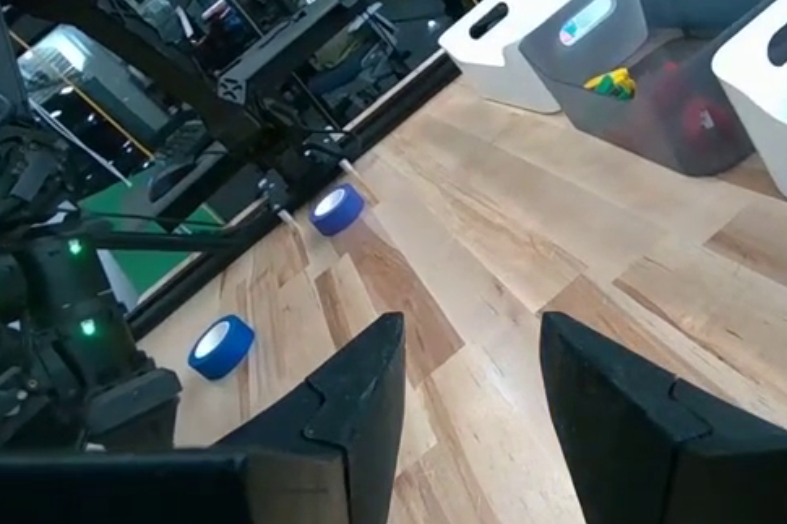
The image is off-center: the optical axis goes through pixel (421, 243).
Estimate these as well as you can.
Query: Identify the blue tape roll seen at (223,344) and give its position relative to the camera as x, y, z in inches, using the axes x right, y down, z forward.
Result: (-7.7, 3.8, 19.4)
